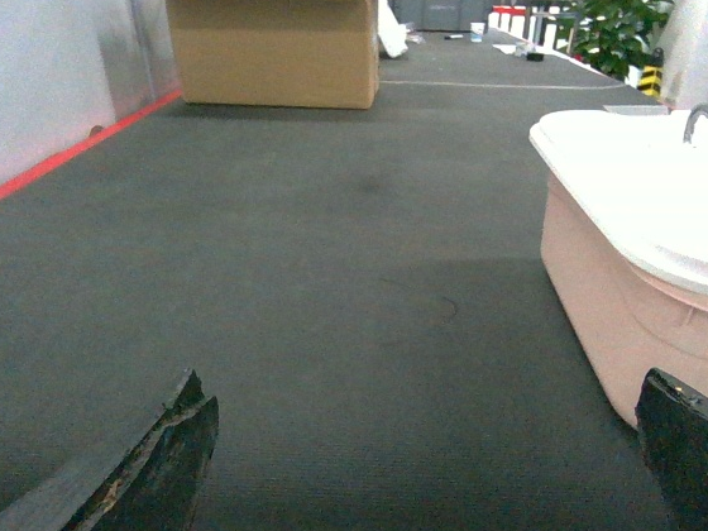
So how far away from us is the box seen at (621, 290) in this picture? A rough figure will do. Answer: Its depth is about 334 millimetres.
So how far away from us is the point at (111, 340) in this picture? A rough figure will do. Answer: Its depth is about 466 millimetres.
So how far away from us is the point at (601, 267) in this picture? A rough figure will do. Answer: Its depth is about 368 millimetres.
